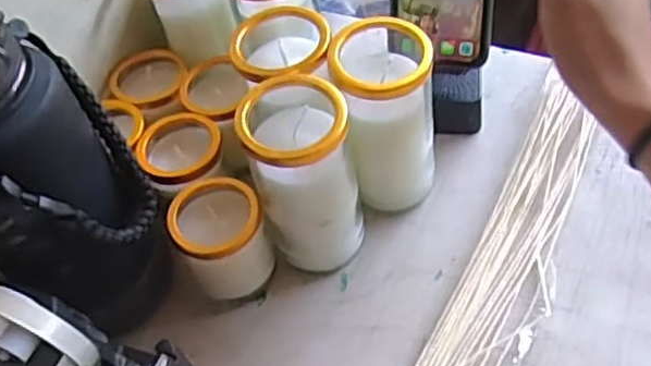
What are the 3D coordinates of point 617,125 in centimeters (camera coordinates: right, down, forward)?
(15.3, -3.0, 37.0)

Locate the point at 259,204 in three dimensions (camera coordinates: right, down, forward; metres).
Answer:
(-0.043, 0.014, 0.501)

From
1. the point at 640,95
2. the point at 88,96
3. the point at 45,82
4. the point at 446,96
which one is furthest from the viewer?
the point at 446,96

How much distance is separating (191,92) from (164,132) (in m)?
0.041

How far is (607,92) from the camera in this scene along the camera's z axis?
0.370 meters

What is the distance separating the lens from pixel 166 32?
60.3 centimetres

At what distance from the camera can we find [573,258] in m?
0.527

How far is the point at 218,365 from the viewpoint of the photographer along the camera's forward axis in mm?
514

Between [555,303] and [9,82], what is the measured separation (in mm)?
369

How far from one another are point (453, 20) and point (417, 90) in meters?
0.094

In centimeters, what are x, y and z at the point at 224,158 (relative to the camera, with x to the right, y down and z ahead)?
(-7.3, -1.9, 55.4)

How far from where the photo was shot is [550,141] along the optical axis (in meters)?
0.575

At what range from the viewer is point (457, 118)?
1.974 ft

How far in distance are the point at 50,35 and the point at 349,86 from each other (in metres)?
0.217

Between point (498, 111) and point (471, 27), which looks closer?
point (471, 27)

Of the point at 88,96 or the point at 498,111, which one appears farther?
the point at 498,111

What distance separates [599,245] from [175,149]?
322mm

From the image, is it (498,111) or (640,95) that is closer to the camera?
(640,95)

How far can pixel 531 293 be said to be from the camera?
51.6cm

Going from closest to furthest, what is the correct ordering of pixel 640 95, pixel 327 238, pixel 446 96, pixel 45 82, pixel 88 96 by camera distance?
pixel 640 95, pixel 45 82, pixel 88 96, pixel 327 238, pixel 446 96

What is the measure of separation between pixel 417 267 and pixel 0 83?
0.993 feet

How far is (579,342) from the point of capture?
49.2 centimetres

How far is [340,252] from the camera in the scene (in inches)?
20.81
